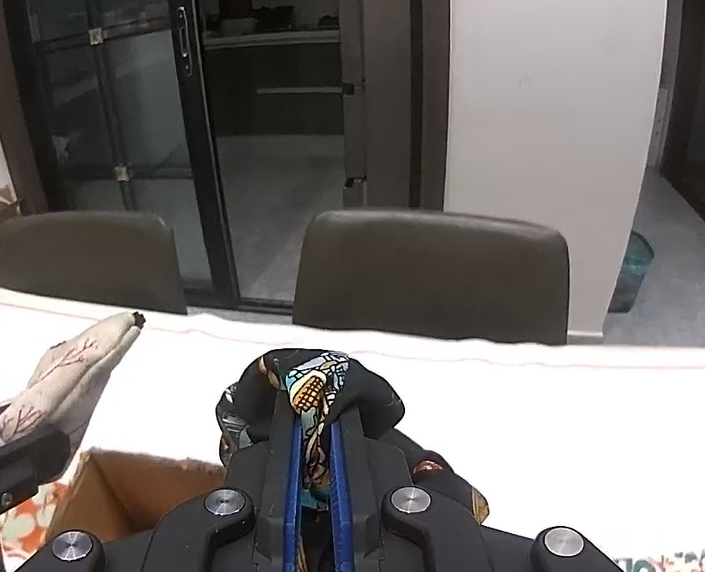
Estimate the camera's range to the patterned scarf near (314, 380). (Unit: cm) -> 12 centimetres
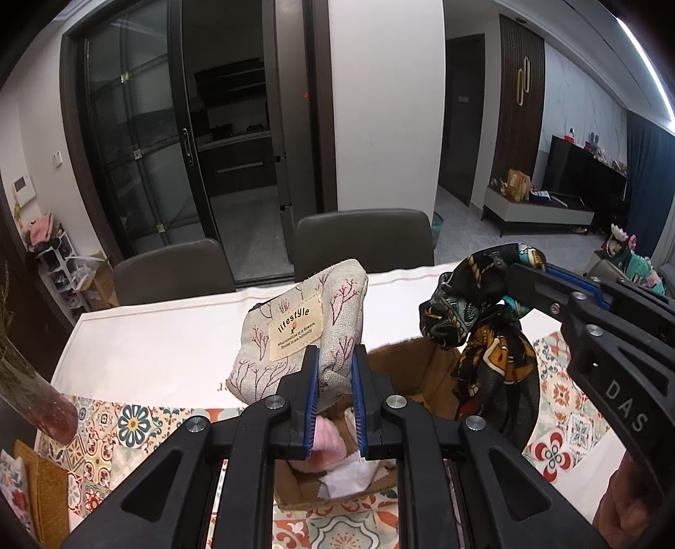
Estimate the camera's range to the dark patterned scarf near (481, 334). (Unit: cm) -> 13 centimetres
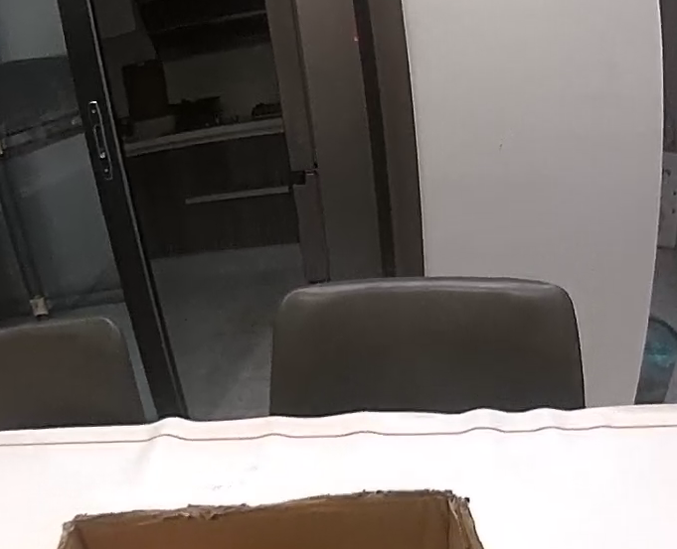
Estimate the camera's range to point (208, 324). (Unit: cm) -> 278 centimetres
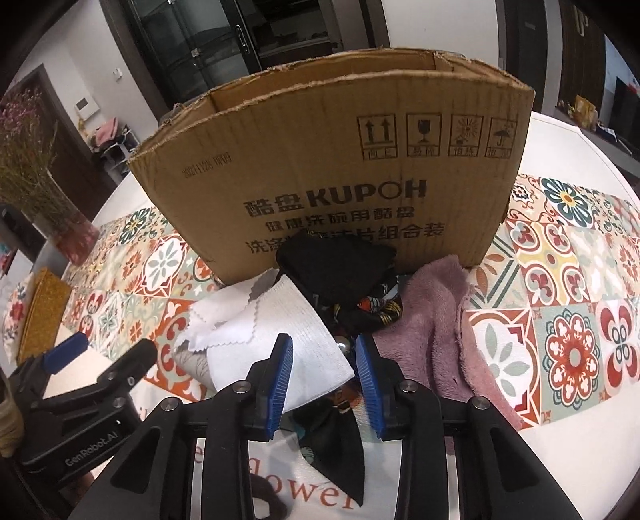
Estimate the camera's range to point (272, 282). (Unit: cm) -> 18 centimetres
